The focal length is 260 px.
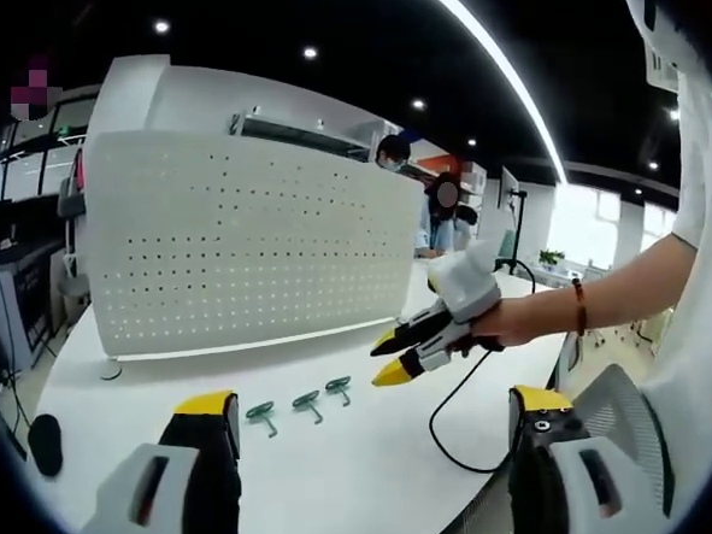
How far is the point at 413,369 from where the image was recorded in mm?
266

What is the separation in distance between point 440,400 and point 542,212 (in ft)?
19.623

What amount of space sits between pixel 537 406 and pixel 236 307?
17.30 inches

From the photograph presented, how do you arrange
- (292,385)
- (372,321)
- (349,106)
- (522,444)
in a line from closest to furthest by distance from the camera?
(522,444) < (292,385) < (372,321) < (349,106)

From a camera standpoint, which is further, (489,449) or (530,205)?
(530,205)

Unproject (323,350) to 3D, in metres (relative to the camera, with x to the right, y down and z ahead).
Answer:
(-0.064, 0.161, 0.475)

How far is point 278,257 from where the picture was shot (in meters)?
0.438

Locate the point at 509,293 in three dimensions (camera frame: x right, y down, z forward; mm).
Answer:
(777, 131, 1126)

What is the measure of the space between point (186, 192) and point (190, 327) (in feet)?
0.722

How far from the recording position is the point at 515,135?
3.423m

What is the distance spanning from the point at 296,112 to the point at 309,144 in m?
0.461

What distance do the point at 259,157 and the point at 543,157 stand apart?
5514mm

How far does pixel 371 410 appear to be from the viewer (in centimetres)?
32.2

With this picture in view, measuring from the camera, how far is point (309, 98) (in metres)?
2.624

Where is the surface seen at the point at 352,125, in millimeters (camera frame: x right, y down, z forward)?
(-69, -1924, 3105)

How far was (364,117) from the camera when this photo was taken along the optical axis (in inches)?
124.89

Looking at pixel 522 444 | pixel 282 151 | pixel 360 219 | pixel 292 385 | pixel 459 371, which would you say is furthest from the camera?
pixel 360 219

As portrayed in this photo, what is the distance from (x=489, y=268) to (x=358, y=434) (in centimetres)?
25.5

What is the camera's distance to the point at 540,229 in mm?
4562

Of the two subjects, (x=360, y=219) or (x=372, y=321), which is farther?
(x=372, y=321)

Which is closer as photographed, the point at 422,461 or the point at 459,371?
the point at 422,461

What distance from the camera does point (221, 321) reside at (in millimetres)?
395

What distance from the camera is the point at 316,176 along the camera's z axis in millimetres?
441
